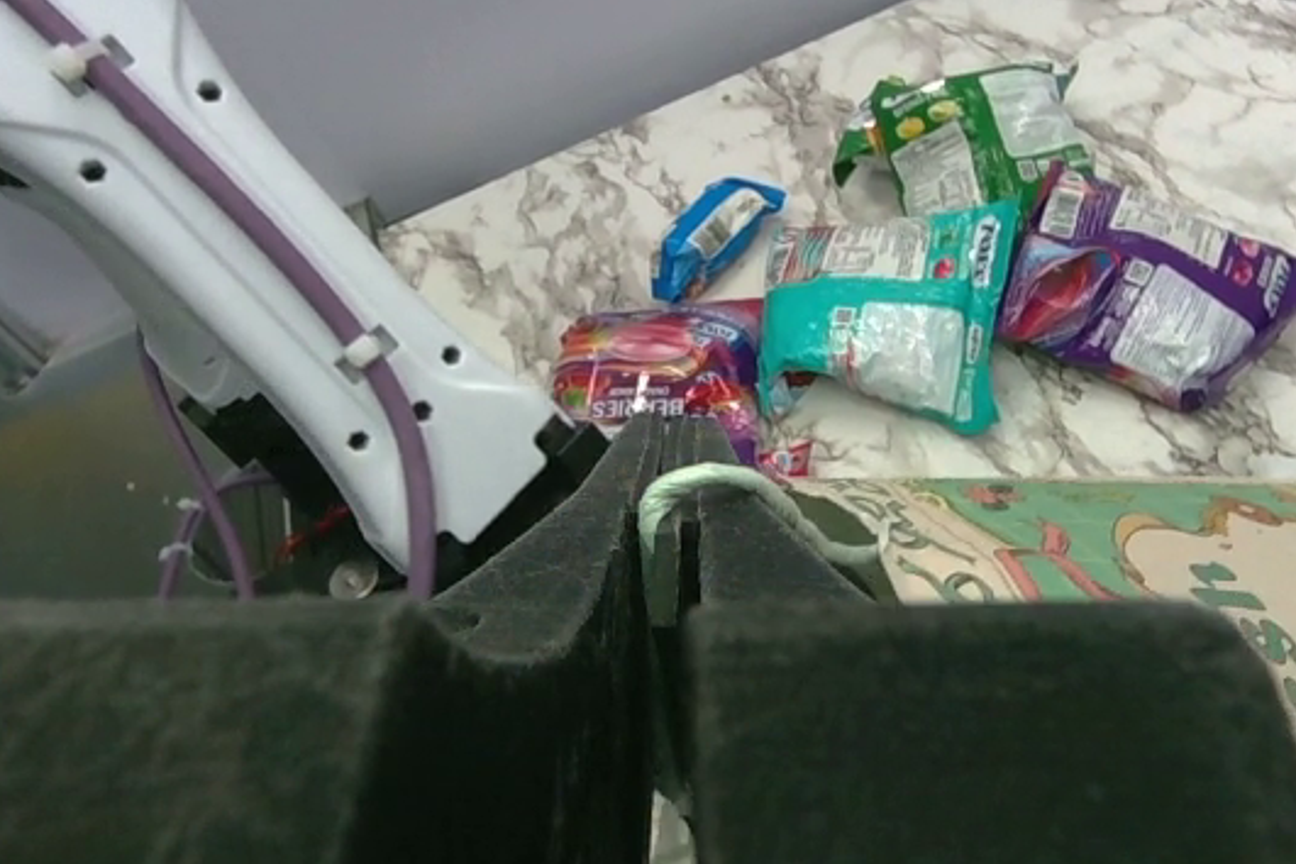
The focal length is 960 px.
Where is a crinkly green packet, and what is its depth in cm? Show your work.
Pixel: (972, 137)
Edges: (836, 159), (1076, 133)
Apparent size = sqrt((1076 - 836)^2 + (159 - 133)^2) = 241 px
Actual size: about 15.1 cm
Depth = focal length * actual size / apparent size = 960 * 15.1 / 241 = 60.1 cm
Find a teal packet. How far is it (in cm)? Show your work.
Pixel: (887, 308)
Edges: (766, 296), (995, 318)
Apparent size = sqrt((995 - 766)^2 + (318 - 296)^2) = 230 px
Actual size: about 13.1 cm
Depth = focal length * actual size / apparent size = 960 * 13.1 / 230 = 54.7 cm
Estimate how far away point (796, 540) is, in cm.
9.3
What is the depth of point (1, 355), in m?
0.74
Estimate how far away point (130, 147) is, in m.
0.24
